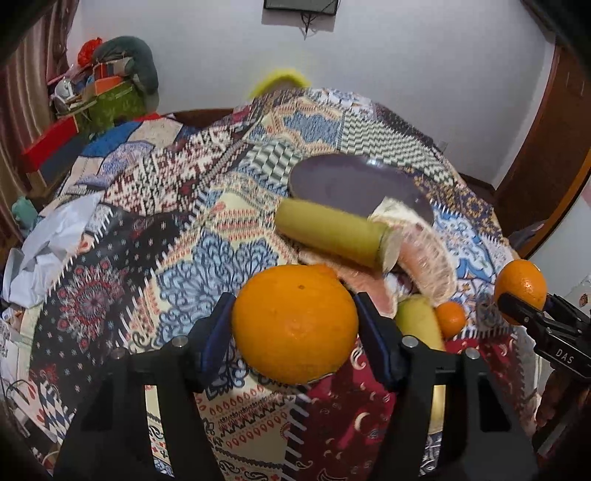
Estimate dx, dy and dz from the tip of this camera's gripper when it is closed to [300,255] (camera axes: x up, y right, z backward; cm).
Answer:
(2.0, 0.4, -7.4)

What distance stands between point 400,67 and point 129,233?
1575 millimetres

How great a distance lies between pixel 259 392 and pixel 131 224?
9.38 inches

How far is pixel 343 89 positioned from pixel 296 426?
1.532m

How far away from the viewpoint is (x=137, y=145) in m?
0.622

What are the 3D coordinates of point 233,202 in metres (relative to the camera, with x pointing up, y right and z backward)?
(0.036, -0.061, -0.216)

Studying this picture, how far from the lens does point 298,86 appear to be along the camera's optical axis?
45.80 inches

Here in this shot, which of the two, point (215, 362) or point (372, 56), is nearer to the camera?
point (215, 362)

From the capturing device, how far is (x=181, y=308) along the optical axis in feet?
0.472

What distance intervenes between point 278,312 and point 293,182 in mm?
199

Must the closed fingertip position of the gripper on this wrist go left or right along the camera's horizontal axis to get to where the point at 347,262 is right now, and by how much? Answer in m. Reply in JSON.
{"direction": "right", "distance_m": 0.043}

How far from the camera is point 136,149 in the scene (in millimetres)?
616

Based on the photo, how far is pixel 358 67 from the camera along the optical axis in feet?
3.452

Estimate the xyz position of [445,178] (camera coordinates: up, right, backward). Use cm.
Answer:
(12.6, 31.5, -39.3)

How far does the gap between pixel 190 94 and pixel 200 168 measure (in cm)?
135.7

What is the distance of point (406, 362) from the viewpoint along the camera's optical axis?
63mm

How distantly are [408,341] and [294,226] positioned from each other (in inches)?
5.64

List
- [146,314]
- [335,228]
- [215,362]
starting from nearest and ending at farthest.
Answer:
1. [215,362]
2. [146,314]
3. [335,228]

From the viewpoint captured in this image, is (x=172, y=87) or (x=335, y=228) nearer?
(x=335, y=228)

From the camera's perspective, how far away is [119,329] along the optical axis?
123 mm

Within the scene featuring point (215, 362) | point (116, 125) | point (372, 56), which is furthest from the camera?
point (372, 56)

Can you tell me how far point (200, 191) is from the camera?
228mm

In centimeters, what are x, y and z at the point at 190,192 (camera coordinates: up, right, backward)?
(5.3, -12.2, -23.9)

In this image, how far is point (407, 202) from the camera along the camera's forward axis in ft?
0.936

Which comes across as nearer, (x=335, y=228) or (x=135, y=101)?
(x=335, y=228)

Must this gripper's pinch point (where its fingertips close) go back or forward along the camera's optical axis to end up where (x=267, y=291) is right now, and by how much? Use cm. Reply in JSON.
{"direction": "back", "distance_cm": 2.9}

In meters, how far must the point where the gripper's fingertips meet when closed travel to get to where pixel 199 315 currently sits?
0.074
